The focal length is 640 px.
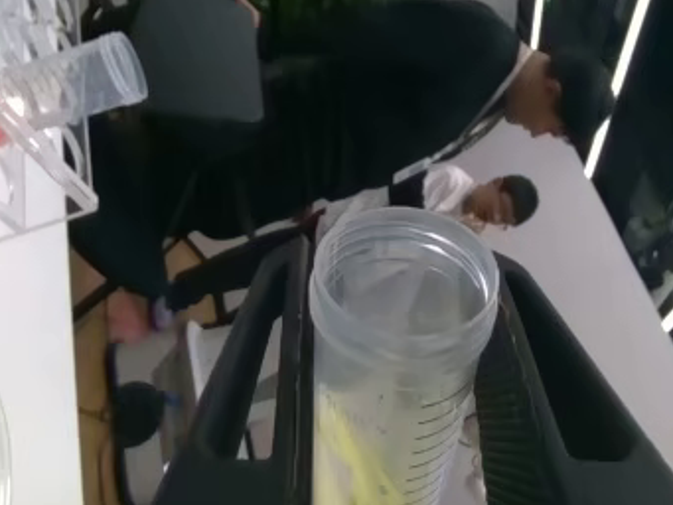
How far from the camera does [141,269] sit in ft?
4.644

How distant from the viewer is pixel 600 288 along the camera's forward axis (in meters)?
3.283

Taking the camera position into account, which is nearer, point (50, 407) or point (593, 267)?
point (50, 407)

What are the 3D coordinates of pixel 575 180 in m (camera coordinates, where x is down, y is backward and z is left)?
(-0.400, -3.614, -1.340)

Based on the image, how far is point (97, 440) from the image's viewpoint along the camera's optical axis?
1.811 m

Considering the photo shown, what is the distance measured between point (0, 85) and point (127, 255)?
3.687 feet

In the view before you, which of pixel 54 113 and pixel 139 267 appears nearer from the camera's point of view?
pixel 54 113

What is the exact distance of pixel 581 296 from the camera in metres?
3.278

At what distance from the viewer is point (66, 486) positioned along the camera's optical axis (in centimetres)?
34.8

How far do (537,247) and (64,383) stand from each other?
3299 mm

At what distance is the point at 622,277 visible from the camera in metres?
3.300

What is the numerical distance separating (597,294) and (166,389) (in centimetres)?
228.4

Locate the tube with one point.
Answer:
(395,427)

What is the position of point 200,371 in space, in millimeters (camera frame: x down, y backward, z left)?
(380, -2014, 431)

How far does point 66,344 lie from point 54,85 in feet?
0.605

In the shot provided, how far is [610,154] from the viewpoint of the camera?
5.125 m

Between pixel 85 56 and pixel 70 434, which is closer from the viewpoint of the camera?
pixel 85 56

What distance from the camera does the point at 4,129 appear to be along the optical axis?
0.285 m
